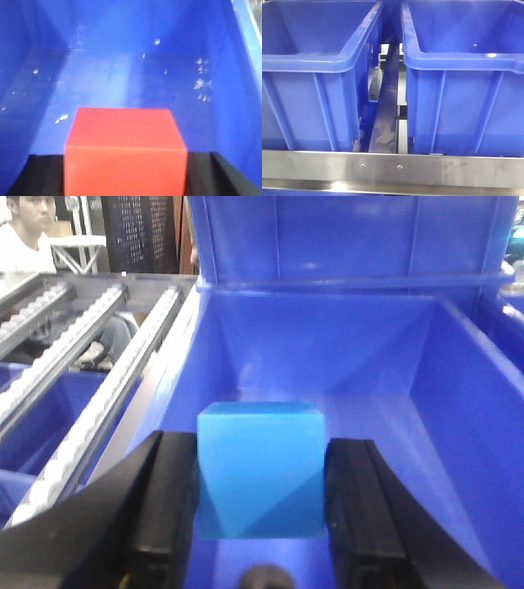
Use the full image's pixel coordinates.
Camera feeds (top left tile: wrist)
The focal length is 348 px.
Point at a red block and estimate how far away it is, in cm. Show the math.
Position in the image: (125, 176)
Endpoints: (64, 178), (185, 180)
Apparent size = sqrt((185 - 64)^2 + (180 - 178)^2) = 121 px
True size: about 3.6 cm
Depth = focal length * true size / apparent size = 348 * 3.6 / 121 = 10.4 cm
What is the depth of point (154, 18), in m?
0.575
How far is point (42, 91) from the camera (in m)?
0.538
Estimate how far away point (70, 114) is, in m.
0.500
